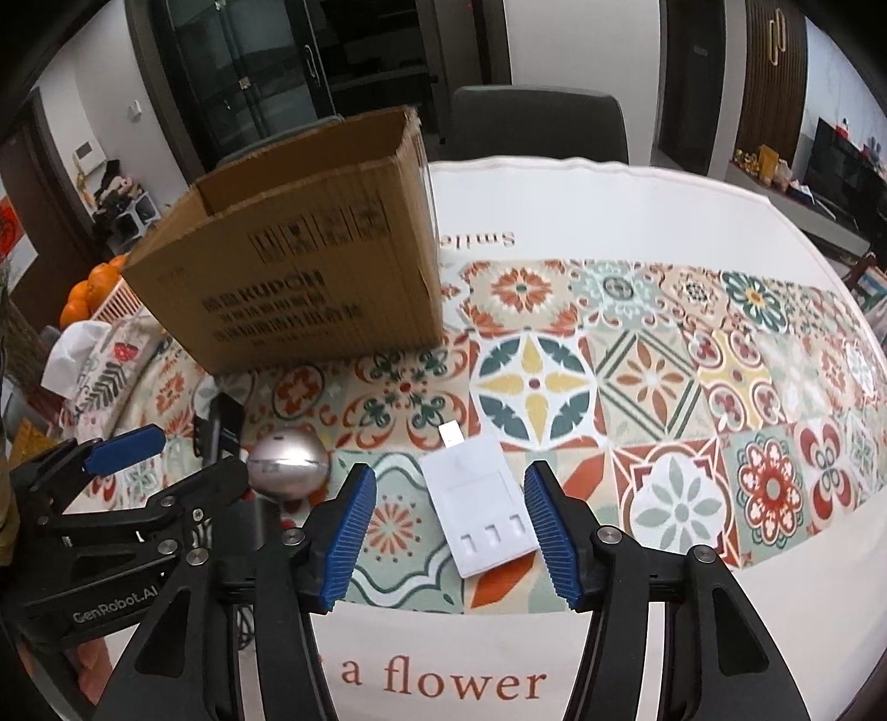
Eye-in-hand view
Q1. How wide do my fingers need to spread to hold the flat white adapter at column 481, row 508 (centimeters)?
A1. 4.6

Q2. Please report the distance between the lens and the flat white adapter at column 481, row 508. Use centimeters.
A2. 17.4

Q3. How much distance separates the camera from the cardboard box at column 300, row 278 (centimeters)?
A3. 18.9

